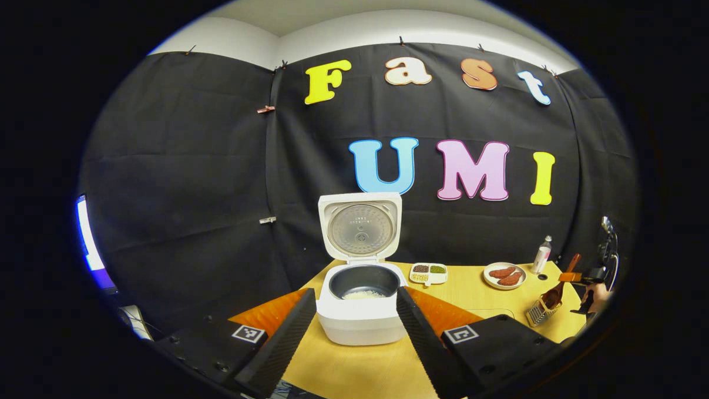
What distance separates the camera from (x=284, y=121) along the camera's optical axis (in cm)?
97.7

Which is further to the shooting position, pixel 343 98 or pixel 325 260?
pixel 325 260

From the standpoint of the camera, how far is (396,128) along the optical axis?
0.821 meters

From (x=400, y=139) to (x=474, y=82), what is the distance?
0.562 metres

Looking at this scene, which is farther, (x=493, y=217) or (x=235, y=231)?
(x=235, y=231)

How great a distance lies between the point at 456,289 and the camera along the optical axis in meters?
0.567

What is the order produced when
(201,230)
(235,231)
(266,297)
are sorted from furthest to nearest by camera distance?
(266,297)
(235,231)
(201,230)

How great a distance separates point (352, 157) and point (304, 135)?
0.322 meters

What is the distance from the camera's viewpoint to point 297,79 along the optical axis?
2.999 feet

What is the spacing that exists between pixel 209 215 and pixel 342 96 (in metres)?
0.950

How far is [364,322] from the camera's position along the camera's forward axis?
1.029ft

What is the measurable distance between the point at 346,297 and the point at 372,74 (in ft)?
3.769

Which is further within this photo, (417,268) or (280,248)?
(280,248)

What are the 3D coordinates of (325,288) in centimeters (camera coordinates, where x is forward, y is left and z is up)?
(46.8, 8.1, -28.4)

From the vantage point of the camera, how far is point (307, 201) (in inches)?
40.21

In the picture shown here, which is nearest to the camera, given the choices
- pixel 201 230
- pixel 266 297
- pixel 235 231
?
pixel 201 230

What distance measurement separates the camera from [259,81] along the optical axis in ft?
2.864

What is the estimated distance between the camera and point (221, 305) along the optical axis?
62.9cm

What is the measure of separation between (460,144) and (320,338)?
99.8cm

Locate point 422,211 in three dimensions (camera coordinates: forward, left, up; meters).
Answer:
(0.845, -0.319, -0.064)

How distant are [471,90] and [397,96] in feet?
1.279

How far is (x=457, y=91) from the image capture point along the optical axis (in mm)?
669

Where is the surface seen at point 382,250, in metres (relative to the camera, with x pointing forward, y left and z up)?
(0.595, -0.094, -0.189)
